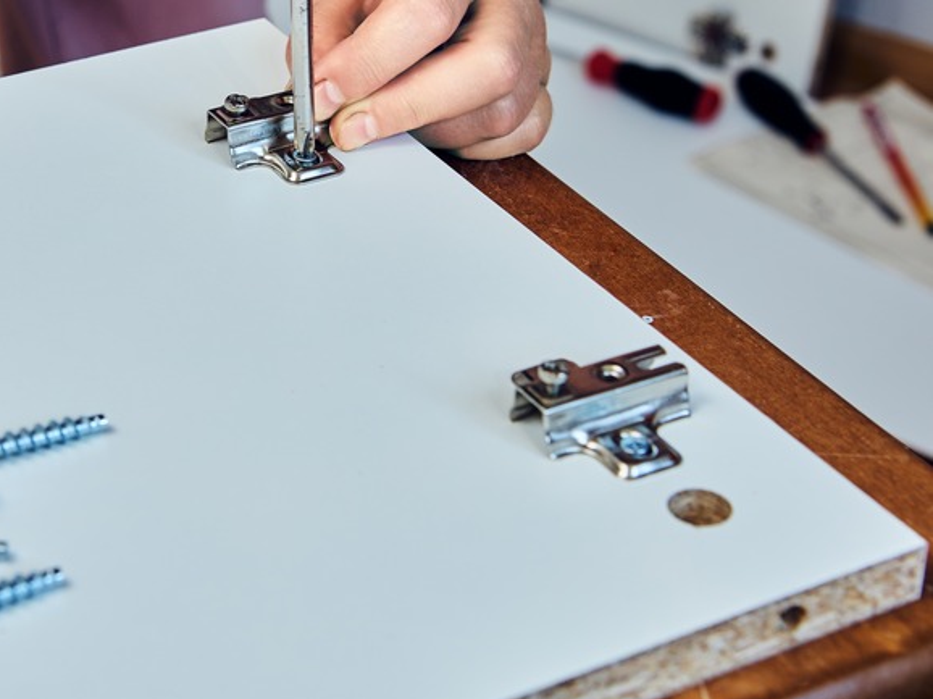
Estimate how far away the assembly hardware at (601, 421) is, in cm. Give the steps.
Edge pixels: (509, 411), (691, 411)
Physical size ≈ 4.3 cm
Apparent size = 691 − 509 = 182 px
Focal length ≈ 2550 px
Distance from the camera = focal length × physical size ÷ apparent size = 2550 × 4.3 ÷ 182 = 60.2 cm
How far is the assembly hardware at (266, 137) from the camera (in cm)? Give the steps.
Edge pixels: (204, 137), (327, 137)
Physical size ≈ 3.5 cm
Apparent size = 327 − 204 = 123 px
Distance from the camera = focal length × physical size ÷ apparent size = 2550 × 3.5 ÷ 123 = 72.6 cm
